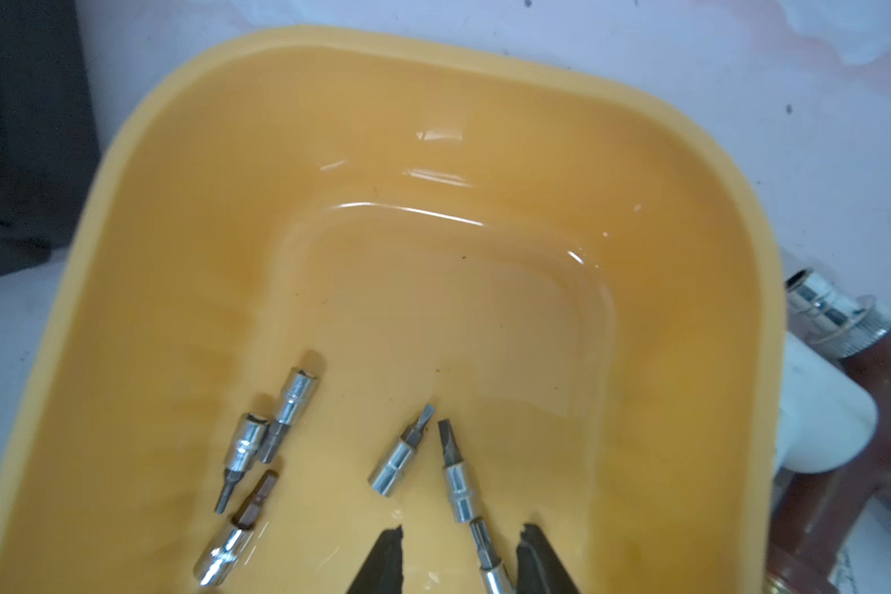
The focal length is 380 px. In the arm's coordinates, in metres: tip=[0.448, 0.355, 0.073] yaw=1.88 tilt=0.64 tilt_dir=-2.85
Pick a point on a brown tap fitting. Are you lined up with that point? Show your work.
Brown tap fitting: pixel (824, 502)
Going straight down, the gripper lands at: (456, 503)
Offset right in the image: about 0.120 m
Offset up in the image: about 0.005 m
Image right, in the arm's axes = (cos(yaw), sin(yaw)) = (cos(1.88), sin(1.88)) = (-0.304, 0.953)
Image up, in the arm's axes = (-sin(yaw), cos(yaw)) = (-0.953, -0.304)
Move = offset right * image right + offset up * image up = 0.120 * (-0.304, 0.953) + 0.005 * (-0.953, -0.304) = (-0.041, 0.113) m
Target = tip + move = (0.448, 0.355) + (-0.041, 0.113) = (0.407, 0.468) m
Length of the move = sqrt((-0.041)^2 + 0.113^2) = 0.120 m
Lined up (within 0.02 m)? 0.120 >= 0.02, so no
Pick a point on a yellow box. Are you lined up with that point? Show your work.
Yellow box: pixel (466, 229)
Going straight down, the gripper lands at: (456, 503)
Offset right in the image: about 0.004 m
Offset up in the image: about 0.097 m
Image right, in the arm's axes = (cos(yaw), sin(yaw)) = (cos(1.88), sin(1.88)) = (-0.304, 0.953)
Image up, in the arm's axes = (-sin(yaw), cos(yaw)) = (-0.953, -0.304)
Move = offset right * image right + offset up * image up = 0.004 * (-0.304, 0.953) + 0.097 * (-0.953, -0.304) = (-0.094, -0.026) m
Target = tip + move = (0.448, 0.355) + (-0.094, -0.026) = (0.354, 0.329) m
Length of the move = sqrt((-0.094)^2 + (-0.026)^2) = 0.098 m
Lined up (within 0.02 m)? 0.098 >= 0.02, so no
